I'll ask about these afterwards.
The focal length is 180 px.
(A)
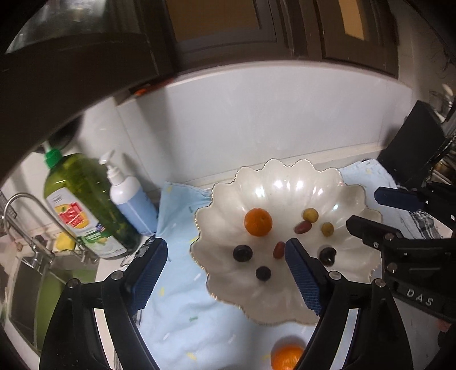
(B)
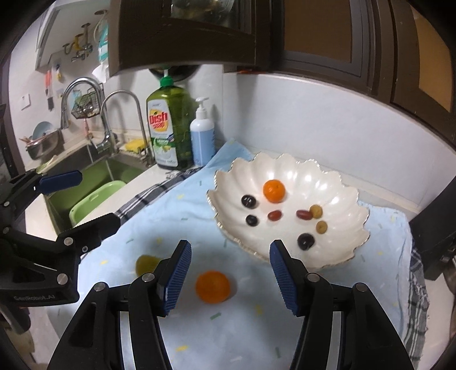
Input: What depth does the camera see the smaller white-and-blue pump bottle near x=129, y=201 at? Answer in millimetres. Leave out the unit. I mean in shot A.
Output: 261
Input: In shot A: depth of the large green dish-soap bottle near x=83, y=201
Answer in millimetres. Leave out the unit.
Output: 204
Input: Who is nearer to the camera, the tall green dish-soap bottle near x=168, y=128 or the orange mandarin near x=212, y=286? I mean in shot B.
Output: orange mandarin
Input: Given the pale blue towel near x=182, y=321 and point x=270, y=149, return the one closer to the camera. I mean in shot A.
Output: pale blue towel near x=182, y=321
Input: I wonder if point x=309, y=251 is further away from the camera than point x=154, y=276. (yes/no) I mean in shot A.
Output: Yes.
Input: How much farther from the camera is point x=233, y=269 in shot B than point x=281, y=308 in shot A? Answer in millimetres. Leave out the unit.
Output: 75
